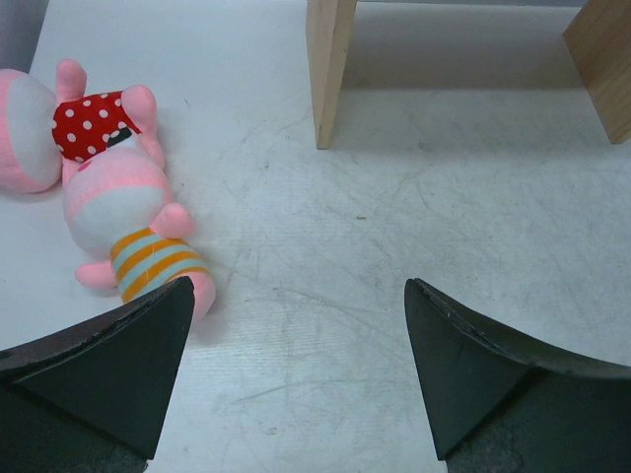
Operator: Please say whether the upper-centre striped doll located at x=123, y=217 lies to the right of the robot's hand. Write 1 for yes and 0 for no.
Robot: 0
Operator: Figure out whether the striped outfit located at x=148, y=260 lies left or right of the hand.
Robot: left
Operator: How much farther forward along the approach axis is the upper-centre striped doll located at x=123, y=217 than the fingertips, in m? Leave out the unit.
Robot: 0.133
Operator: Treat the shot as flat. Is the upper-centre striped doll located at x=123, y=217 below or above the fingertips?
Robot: above
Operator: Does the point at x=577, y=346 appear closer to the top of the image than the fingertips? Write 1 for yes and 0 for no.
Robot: 0
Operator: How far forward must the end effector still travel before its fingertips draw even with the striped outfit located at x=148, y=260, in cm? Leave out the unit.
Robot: 10.3
